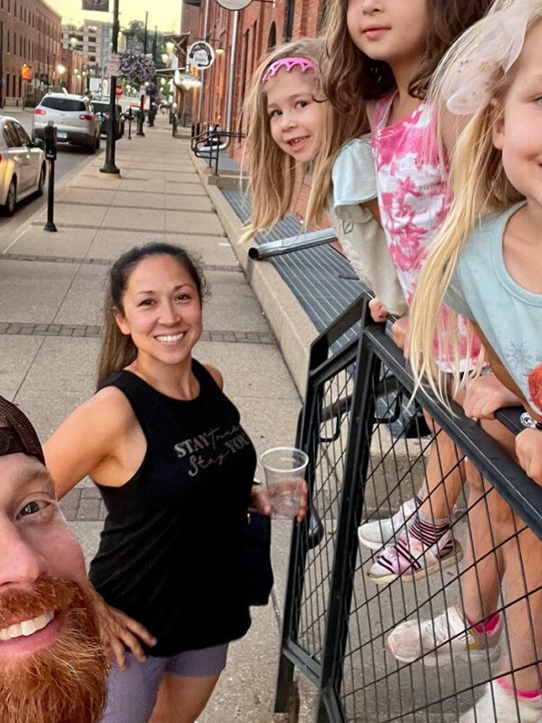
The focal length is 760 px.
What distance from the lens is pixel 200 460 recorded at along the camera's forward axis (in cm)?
218

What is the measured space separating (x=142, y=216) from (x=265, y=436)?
883 centimetres

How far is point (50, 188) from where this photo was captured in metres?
10.8

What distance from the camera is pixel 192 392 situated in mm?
2366

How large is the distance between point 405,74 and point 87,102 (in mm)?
27410

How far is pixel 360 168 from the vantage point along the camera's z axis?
2429mm

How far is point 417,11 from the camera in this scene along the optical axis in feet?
7.22

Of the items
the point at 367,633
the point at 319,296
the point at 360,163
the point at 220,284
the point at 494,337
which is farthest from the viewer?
the point at 220,284

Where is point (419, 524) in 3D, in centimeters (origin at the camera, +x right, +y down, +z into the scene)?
(52, 57, 268)

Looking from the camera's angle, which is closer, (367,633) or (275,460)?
(275,460)

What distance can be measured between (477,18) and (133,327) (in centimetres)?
142

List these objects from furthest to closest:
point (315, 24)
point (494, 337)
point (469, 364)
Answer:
point (315, 24)
point (469, 364)
point (494, 337)

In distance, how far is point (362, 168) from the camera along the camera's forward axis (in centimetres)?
243

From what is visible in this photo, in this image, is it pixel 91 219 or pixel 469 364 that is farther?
pixel 91 219

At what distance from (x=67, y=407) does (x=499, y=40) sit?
13.9 ft

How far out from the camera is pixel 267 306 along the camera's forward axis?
7.56 m

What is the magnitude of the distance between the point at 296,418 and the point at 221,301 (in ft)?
10.3

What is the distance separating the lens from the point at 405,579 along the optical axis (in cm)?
277

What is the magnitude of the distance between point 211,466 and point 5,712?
1.18m

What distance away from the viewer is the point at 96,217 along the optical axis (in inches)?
491

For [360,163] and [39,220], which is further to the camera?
[39,220]

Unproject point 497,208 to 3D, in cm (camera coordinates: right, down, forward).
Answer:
(52, -35, 171)

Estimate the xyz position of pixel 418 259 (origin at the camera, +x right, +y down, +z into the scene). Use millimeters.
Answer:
(431, -300, 2203)
